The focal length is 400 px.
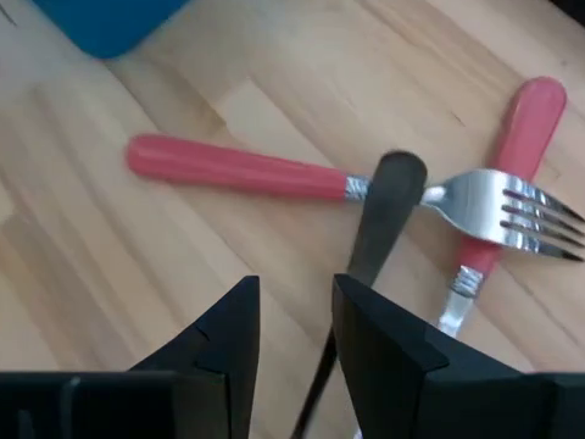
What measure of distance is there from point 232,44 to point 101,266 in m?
0.120

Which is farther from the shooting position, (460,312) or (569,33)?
(569,33)

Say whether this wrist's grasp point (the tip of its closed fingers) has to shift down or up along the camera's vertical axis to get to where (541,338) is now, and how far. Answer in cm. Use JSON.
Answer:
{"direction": "down", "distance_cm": 2.6}

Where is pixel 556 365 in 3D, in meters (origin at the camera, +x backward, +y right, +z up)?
(-0.154, 0.099, -0.055)

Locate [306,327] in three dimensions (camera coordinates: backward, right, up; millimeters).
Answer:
(-156, 5, -42)

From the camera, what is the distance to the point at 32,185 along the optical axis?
17.0cm

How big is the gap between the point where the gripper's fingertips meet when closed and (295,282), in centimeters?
5.2

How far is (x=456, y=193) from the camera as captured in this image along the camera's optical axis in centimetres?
15.2

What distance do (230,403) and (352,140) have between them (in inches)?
5.41

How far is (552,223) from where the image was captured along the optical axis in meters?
0.161

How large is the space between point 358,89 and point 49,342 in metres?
0.172

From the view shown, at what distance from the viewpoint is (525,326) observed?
0.158 meters

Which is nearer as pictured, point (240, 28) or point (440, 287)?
point (440, 287)

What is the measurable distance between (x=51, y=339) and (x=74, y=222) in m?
0.049

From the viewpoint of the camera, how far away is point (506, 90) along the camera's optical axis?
0.184 m

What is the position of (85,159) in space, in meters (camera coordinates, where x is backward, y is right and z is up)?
(-0.173, -0.094, 0.028)

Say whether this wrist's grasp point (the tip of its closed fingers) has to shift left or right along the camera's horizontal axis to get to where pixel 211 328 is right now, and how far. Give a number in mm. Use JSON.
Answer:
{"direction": "left", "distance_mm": 17}

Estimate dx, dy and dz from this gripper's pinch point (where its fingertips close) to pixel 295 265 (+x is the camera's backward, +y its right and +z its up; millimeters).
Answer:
(-53, -1, 0)

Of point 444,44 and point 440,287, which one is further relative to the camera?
point 444,44

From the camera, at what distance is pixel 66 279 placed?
0.159 meters

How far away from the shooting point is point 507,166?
0.167 metres

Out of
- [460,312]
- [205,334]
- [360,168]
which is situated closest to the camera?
[205,334]

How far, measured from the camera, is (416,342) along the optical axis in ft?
0.227

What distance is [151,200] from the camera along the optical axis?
16.9 centimetres

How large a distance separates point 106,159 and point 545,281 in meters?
0.191

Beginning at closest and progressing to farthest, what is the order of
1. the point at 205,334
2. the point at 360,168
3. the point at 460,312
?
1. the point at 205,334
2. the point at 460,312
3. the point at 360,168

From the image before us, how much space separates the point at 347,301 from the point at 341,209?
83mm
